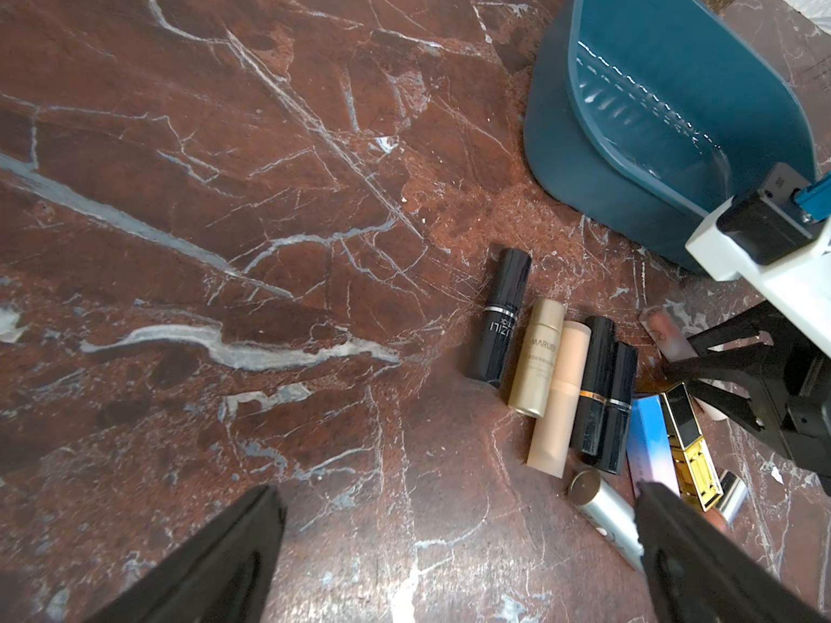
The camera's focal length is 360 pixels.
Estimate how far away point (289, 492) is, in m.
0.160
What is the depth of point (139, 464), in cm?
14.2
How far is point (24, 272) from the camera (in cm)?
13.9
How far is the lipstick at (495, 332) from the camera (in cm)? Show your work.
True size ≈ 7.5 cm
Opposite edges: (483, 381), (517, 249)
Size in the image = √((517 - 483)² + (381 - 249)²) = 136 px
Distance = focal length × true size / size in the image = 360 × 7.5 / 136 = 19.9 cm
